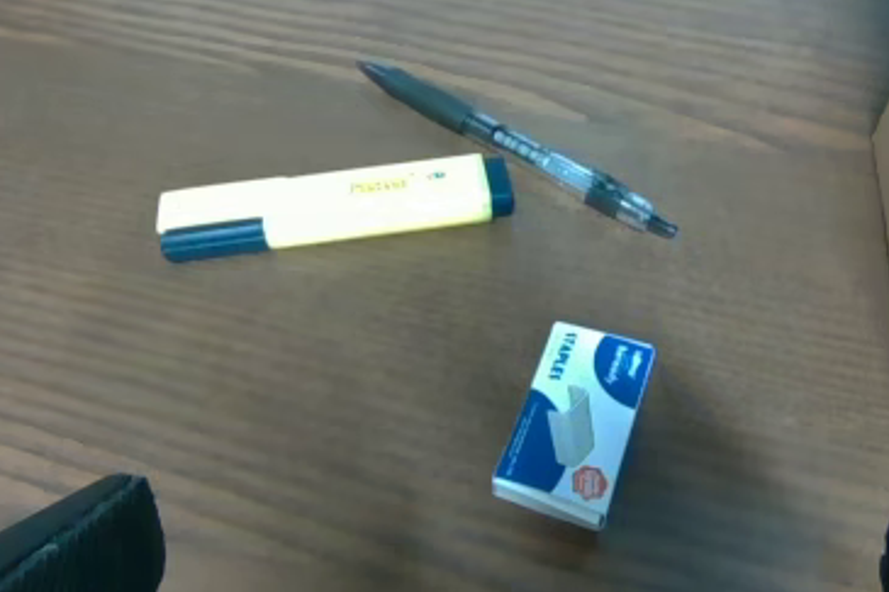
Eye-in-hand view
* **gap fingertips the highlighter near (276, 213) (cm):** 18.6
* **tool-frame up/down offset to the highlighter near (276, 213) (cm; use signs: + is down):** 3.3
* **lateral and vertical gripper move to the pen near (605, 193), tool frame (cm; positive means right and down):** (3.1, 3.5)
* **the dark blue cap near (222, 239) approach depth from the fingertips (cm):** 16.0
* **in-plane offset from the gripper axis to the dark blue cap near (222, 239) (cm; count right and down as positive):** (-9.5, 4.0)
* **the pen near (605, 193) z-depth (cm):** 27.9
